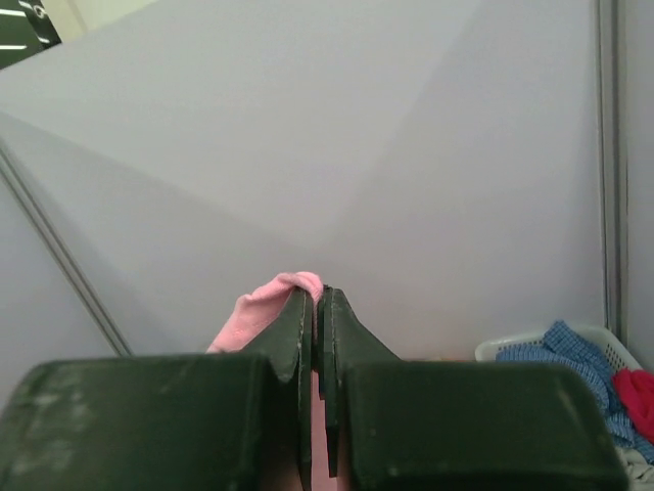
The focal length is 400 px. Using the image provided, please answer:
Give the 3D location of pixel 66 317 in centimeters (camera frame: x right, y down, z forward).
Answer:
(-65.1, 18.0, 98.6)

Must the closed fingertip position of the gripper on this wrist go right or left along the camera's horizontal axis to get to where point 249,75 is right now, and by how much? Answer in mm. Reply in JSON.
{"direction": "left", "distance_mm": 141}

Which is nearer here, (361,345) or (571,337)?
(361,345)

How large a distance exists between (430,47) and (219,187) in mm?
486

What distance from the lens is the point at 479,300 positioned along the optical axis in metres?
0.84

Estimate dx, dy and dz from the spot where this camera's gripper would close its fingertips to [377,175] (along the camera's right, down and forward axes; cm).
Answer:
(9.6, -15.1, 61.7)

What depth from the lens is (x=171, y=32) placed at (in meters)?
0.72

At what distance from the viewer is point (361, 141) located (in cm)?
74.3

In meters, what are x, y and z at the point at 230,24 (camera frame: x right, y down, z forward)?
(-0.172, -0.388, 0.697)

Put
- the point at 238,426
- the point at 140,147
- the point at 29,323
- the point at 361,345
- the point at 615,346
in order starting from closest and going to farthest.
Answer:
the point at 238,426
the point at 361,345
the point at 615,346
the point at 140,147
the point at 29,323

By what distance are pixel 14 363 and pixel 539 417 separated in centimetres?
111.0

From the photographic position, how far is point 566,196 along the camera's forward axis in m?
0.72

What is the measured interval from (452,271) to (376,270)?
0.16 meters

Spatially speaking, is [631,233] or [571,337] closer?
[631,233]

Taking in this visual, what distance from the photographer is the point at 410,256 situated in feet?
2.72

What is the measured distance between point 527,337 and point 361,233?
41.9cm

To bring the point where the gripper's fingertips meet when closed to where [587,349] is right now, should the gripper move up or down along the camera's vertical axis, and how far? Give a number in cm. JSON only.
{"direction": "down", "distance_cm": 17.5}

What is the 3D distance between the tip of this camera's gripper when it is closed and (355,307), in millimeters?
776

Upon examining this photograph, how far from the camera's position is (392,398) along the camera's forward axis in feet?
0.11

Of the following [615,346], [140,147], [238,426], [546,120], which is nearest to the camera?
[238,426]

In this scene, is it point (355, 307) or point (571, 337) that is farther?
point (355, 307)

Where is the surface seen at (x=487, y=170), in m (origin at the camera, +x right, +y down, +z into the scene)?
(0.289, -0.135, 0.723)

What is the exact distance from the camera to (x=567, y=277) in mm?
784

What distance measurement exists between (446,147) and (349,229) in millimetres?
246

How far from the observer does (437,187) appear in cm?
75.4

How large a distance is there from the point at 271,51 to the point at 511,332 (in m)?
0.75

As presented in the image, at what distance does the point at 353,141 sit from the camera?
746 millimetres
